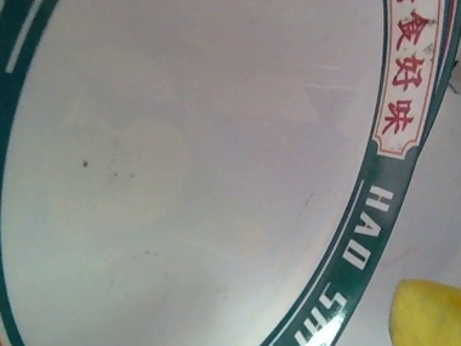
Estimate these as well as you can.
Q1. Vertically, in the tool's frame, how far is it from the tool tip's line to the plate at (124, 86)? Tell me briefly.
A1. Just 3.2 cm up.

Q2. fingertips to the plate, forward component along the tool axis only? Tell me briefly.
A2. Around 3.6 cm forward.

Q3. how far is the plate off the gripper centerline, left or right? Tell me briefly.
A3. About 1.8 cm left.

